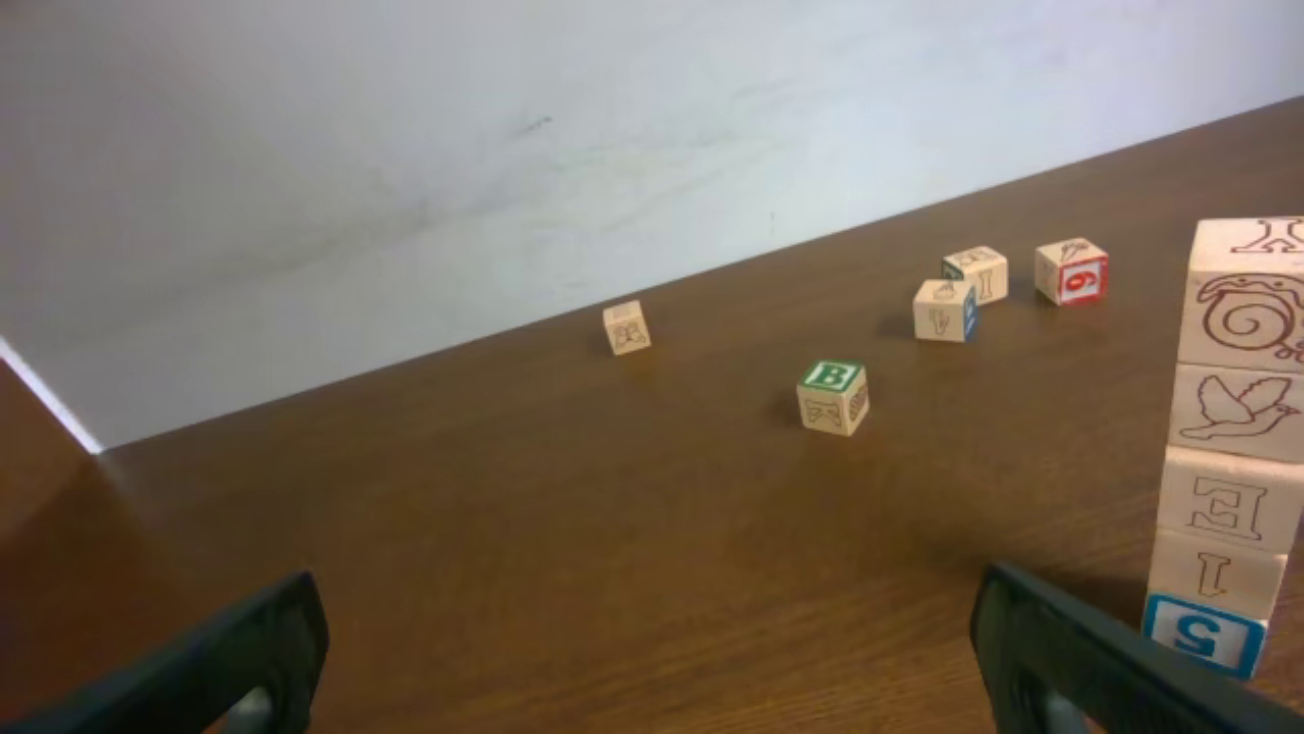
After releasing the blue block near (1192, 628), which way in the camera image should the wrist move to get to the butterfly block near (830, 388), right or left? left
If a caption for this image read 'the blue block near (1192, 628) is on the right, the butterfly block near (830, 388) is on the left', would the caption contain an error? no
